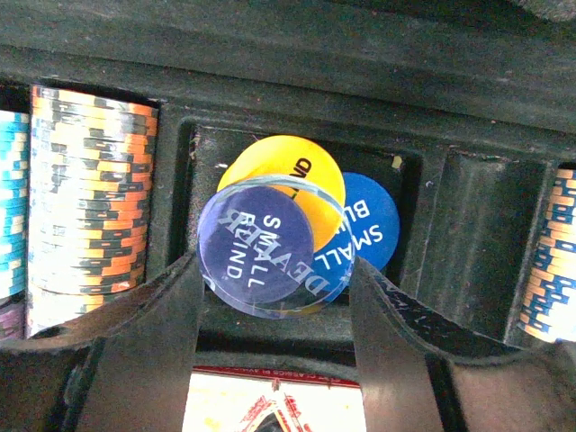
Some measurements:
Operator: How far away does the spot at pixel (555, 204) sit from the point where this was shot? Reply in plain English.
Robot: Looks like 14.9 cm.
Operator: depth from camera for the spot at pixel (296, 137)
Reply in plain English.
Robot: About 14.8 cm.
Operator: If you measured from the camera, would the spot at pixel (301, 334) or the spot at pixel (567, 383) be closer? Reply in plain English.
Robot: The spot at pixel (567, 383) is nearer the lens.
Operator: Given 21 cm, is the spot at pixel (16, 220) nearer the camera than that?
Robot: yes
Operator: Measure how far the spot at pixel (567, 383) and the spot at pixel (301, 334) are from each other. Reply in plain English.
Robot: My estimate is 14.1 cm.
Operator: How far off is the spot at pixel (438, 126) from whoever took this picture? Reply in plain English.
Robot: It's 13.1 cm away.
Operator: i need the depth for the spot at pixel (78, 238)
Reply in plain English.
Robot: The depth is 13.0 cm.
